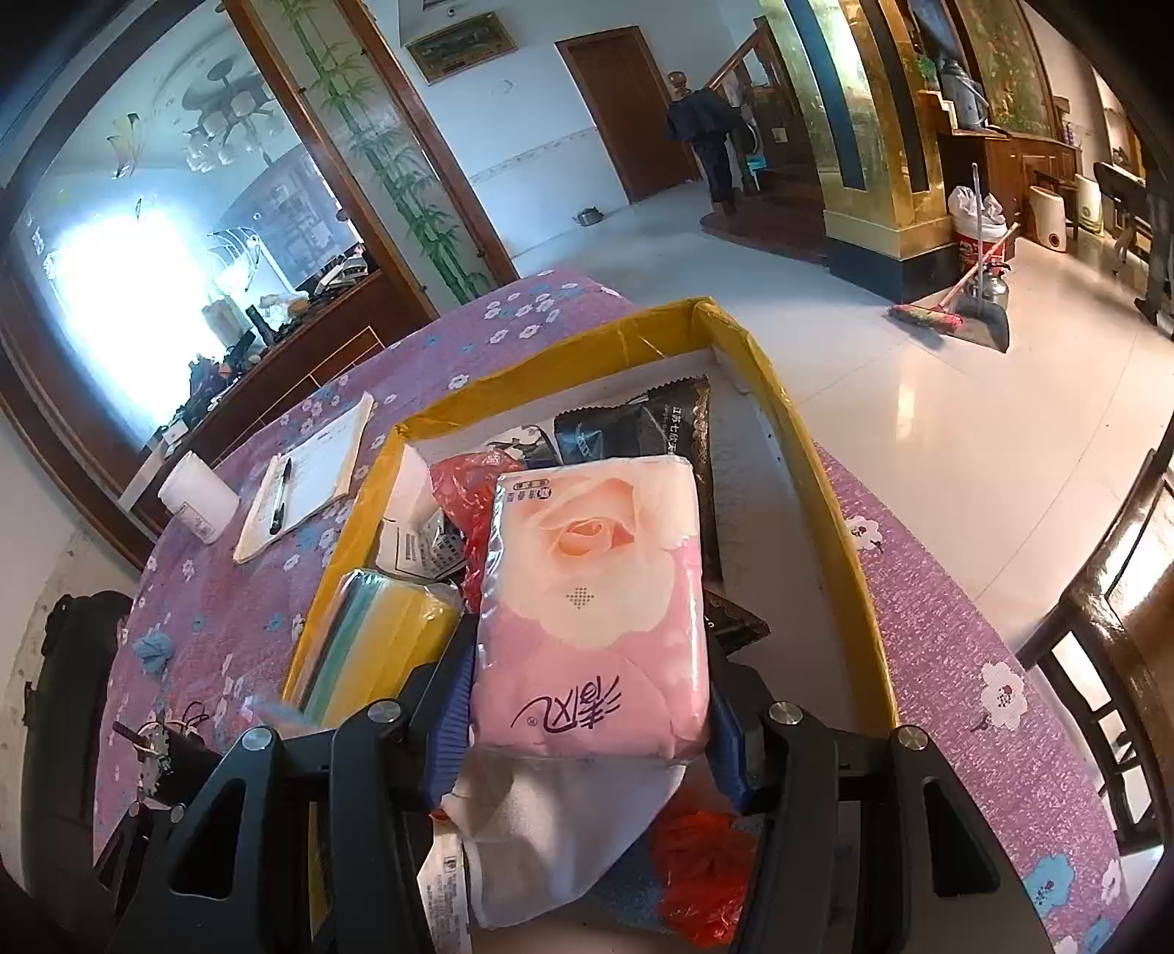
Which way, left or right in the camera view, would the black packet @ (666, 419) need to slide to close the horizontal gap with the notepad?
1: left 2: right
=> 1
In image terms, which way, right or left, should the gripper shift to go from the notepad over to the pink tissue pack?
1: left 2: right
=> 2
If the camera focused exactly on the notepad, would the pink tissue pack be blurred because it lies in front of the focus or behind the focus?
1: behind the focus 2: in front of the focus
=> 2
For which would a laser rangefinder at the camera measure a shorter light flight time: the notepad or the black packet @ (666, 419)?
1: the black packet 2: the notepad
=> 1
